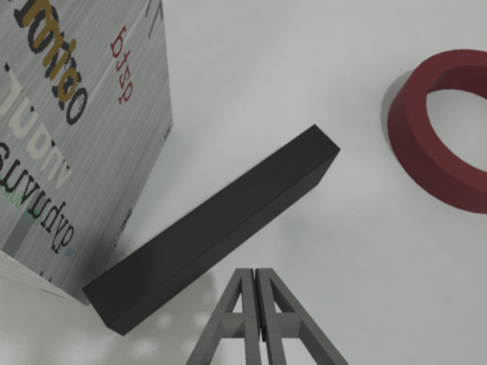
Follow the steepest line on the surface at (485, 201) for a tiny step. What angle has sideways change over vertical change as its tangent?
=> 0 degrees
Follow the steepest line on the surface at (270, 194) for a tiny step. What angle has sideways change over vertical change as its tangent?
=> 89 degrees
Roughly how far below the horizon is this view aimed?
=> 64 degrees
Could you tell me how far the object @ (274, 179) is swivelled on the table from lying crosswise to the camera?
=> 40 degrees
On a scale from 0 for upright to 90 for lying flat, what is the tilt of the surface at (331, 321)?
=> 90 degrees
